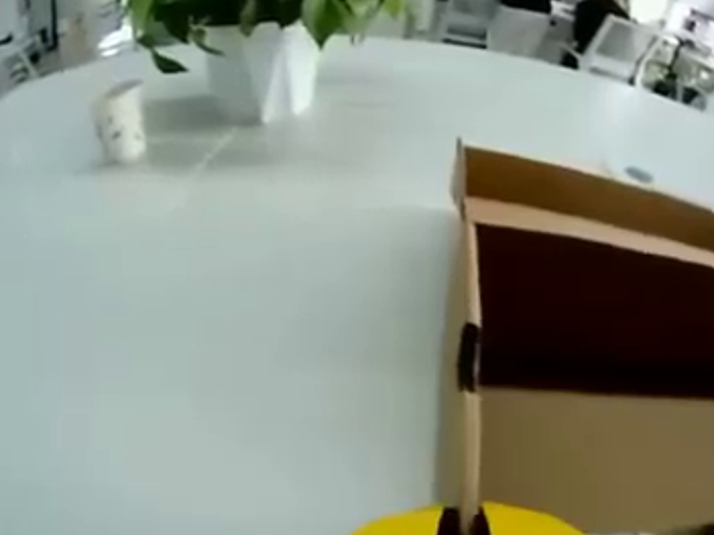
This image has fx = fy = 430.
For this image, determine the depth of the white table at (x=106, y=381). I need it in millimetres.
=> 232
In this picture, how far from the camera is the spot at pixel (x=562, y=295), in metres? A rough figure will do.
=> 0.19
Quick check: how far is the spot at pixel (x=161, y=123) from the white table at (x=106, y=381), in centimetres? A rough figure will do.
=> 42
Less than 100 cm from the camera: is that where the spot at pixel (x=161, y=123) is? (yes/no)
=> yes
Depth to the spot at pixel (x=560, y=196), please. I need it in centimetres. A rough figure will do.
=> 32
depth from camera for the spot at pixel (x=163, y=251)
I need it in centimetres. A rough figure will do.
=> 32
